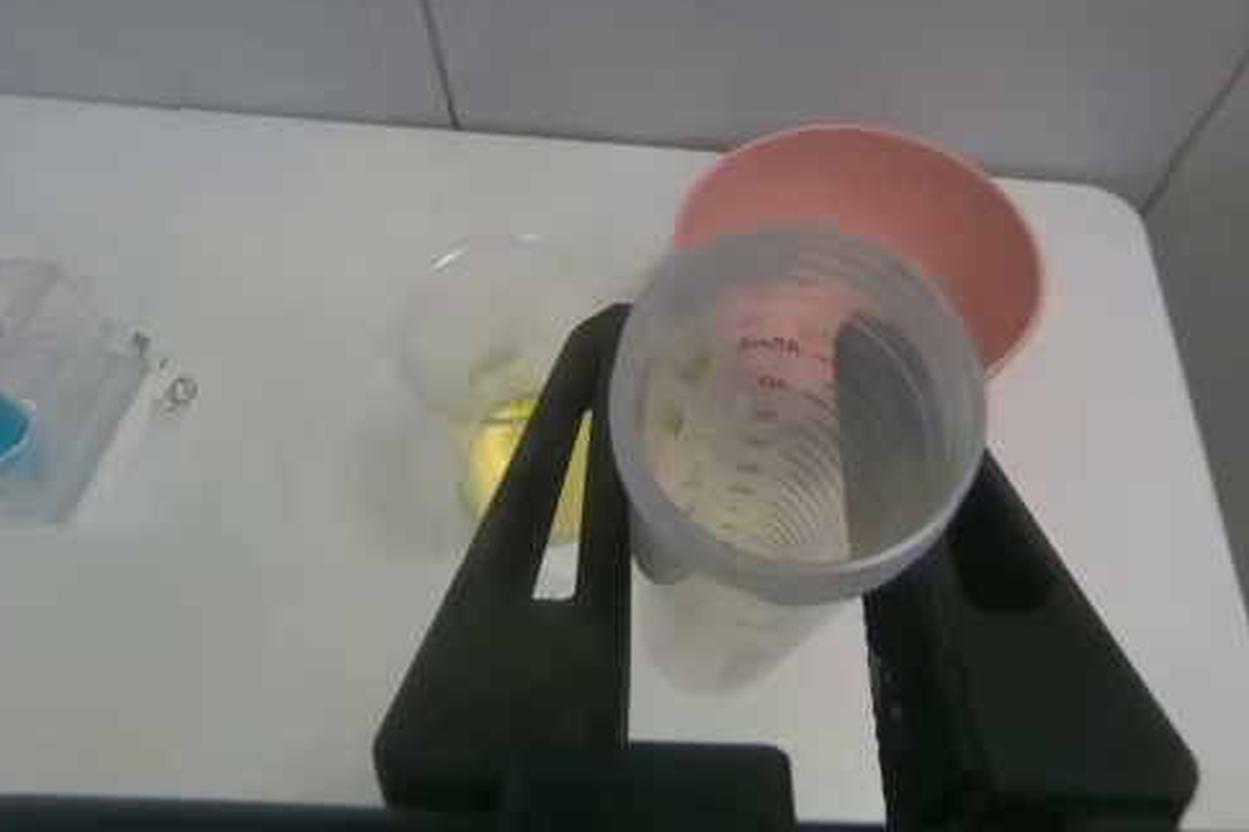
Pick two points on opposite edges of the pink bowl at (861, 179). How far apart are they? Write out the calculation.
Real size ≈ 14.4 cm
Opposite edges: (720, 160), (1041, 294)
Apparent size = sqrt((1041 - 720)^2 + (294 - 160)^2) = 348 px
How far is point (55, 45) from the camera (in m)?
0.465
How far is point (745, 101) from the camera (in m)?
0.445
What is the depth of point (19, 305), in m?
0.406
